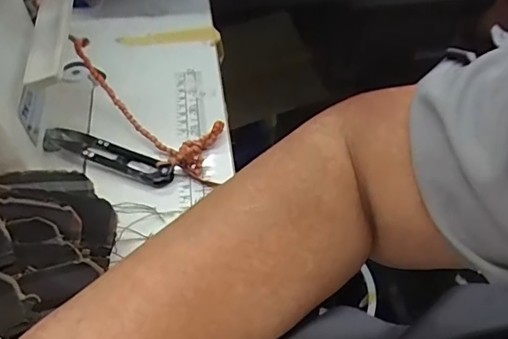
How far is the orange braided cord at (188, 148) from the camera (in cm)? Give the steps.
Endpoints: (68, 36), (223, 131)
Actual size ≈ 13.8 cm
Size in pixels = sqrt((223 - 68)^2 + (131 - 36)^2) = 182 px
Focal length ≈ 470 px
Depth = focal length * actual size / size in pixels = 470 * 13.8 / 182 = 35.6 cm
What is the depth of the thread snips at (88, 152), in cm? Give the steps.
Endpoints: (44, 134), (173, 177)
Actual size ≈ 10.0 cm
Size in pixels = sqrt((173 - 44)^2 + (177 - 134)^2) = 136 px
Depth = focal length * actual size / size in pixels = 470 * 10.0 / 136 = 34.6 cm
